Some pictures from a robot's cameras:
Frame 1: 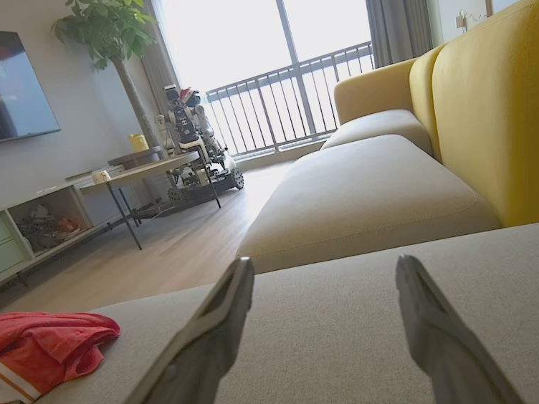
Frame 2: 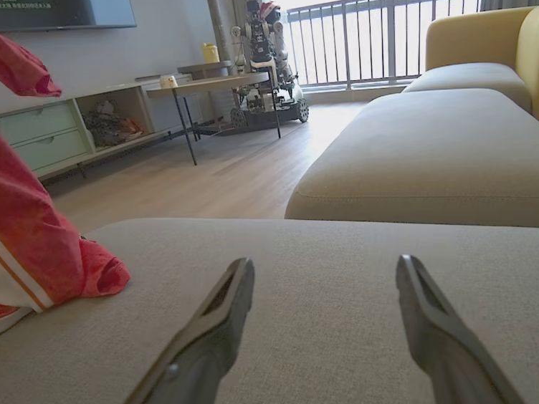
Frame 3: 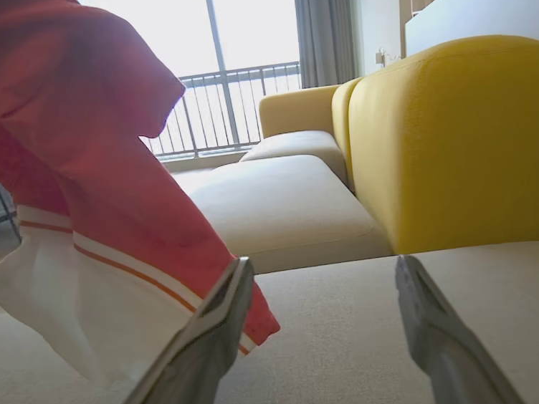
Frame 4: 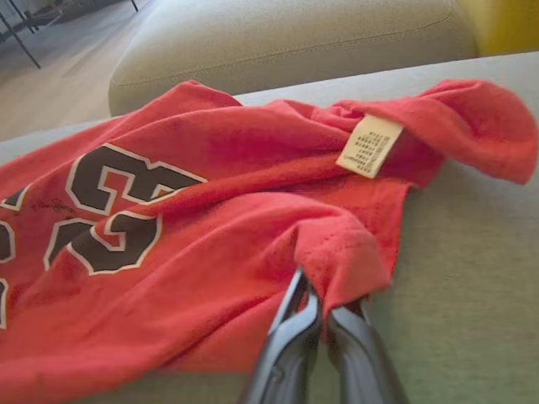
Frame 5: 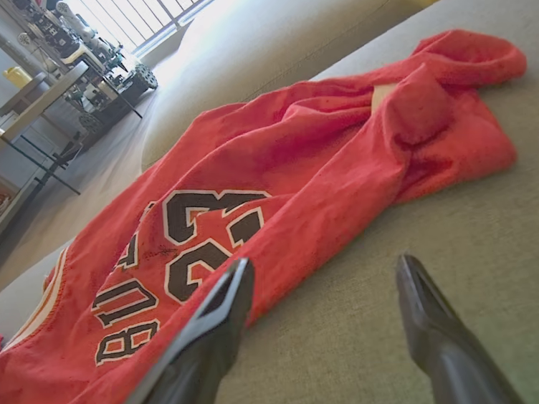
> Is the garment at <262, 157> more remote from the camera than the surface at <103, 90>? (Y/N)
N.
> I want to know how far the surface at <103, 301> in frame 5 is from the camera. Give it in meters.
I'd say 0.26 m.
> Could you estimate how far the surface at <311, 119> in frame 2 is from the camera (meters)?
Looks like 2.83 m.
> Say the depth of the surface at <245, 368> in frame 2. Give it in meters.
Roughly 0.24 m from the viewpoint.
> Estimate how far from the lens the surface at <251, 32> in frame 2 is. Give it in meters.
Roughly 2.60 m.
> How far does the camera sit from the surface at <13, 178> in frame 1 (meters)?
Approximately 2.37 m.
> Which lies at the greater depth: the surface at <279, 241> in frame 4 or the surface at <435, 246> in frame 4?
I think the surface at <435, 246> in frame 4.
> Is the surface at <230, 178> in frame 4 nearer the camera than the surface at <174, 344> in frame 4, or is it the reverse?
The surface at <174, 344> in frame 4, it seems.
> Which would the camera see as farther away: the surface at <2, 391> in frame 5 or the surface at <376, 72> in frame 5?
Farther: the surface at <2, 391> in frame 5
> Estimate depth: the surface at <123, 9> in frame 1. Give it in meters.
It's 2.83 m away.
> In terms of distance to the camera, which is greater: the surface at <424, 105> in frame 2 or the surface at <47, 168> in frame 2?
The surface at <47, 168> in frame 2 is the more distant one.
